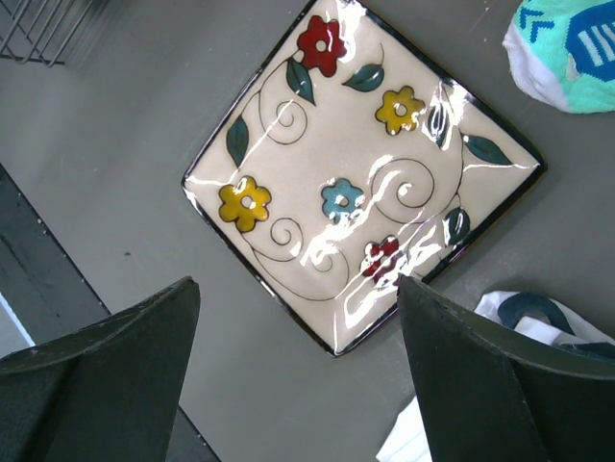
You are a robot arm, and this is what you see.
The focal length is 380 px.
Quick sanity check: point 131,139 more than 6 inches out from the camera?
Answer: yes
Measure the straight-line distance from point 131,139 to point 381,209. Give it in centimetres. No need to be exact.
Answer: My estimate is 26 centimetres.
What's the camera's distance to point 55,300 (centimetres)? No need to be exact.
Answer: It's 43 centimetres away.
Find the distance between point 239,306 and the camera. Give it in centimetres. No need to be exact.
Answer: Around 35 centimetres.
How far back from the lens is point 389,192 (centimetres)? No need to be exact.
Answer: That's 28 centimetres.
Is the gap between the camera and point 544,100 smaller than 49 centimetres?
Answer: yes
